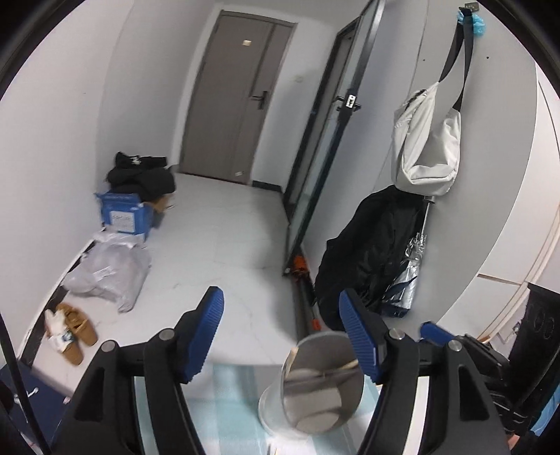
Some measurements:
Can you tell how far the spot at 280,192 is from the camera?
250.2 cm
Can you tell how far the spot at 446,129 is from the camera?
36.9 cm
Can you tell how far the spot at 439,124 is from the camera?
39.4 cm
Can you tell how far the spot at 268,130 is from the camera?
213.1 cm
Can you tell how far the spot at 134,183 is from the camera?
90.2 cm
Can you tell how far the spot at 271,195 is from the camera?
236.6 cm
